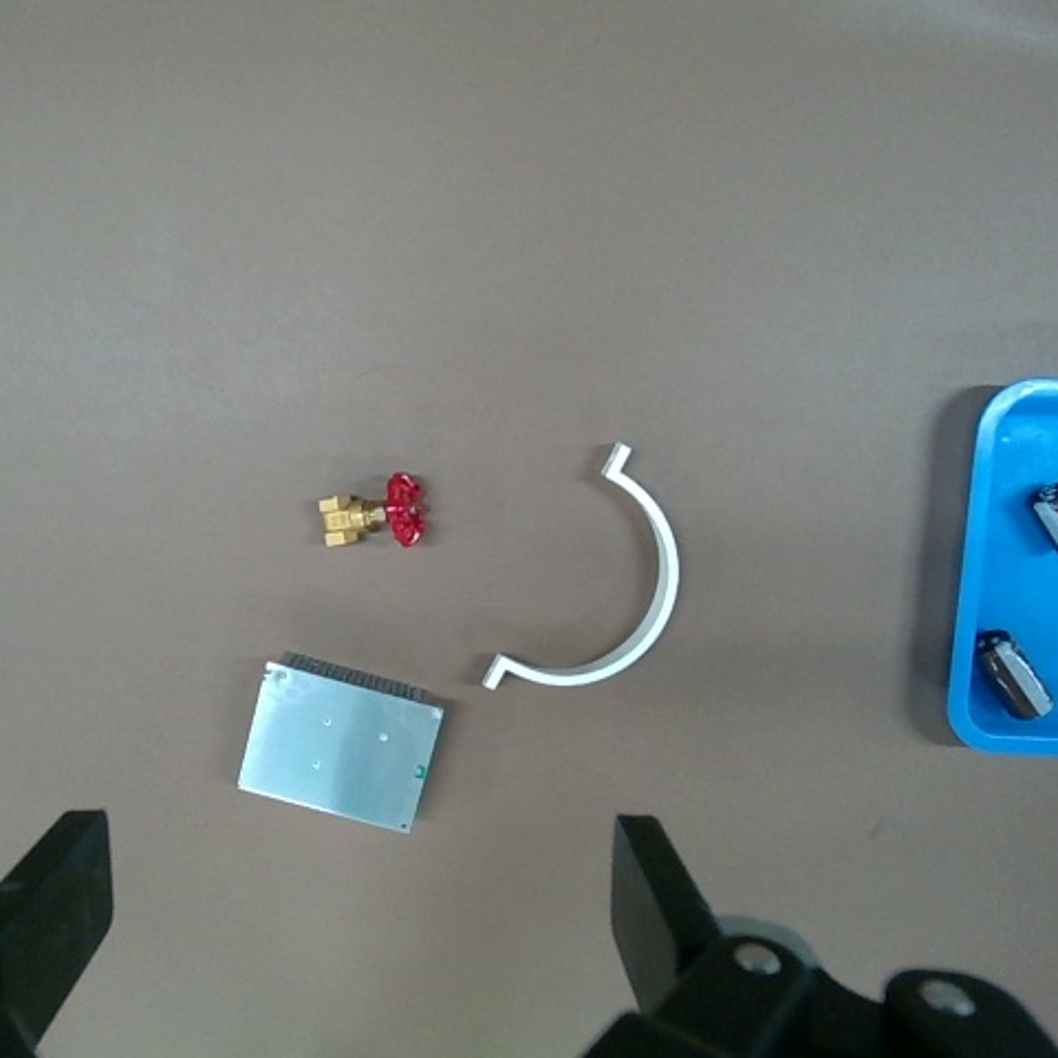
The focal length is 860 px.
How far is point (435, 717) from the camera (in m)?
0.605
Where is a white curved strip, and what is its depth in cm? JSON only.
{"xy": [668, 563], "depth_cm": 59.9}
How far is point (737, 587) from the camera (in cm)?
62.5
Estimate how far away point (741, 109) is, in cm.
58.7
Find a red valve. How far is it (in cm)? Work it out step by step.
Pixel: (404, 508)
Opposite edges: (406, 474), (406, 545)
Apparent span = 545 − 474 = 71 px
Physical span ≈ 4.9 cm
Distance from the camera = focal length × physical span ÷ apparent span = 860 × 4.9 ÷ 71 = 59.4 cm
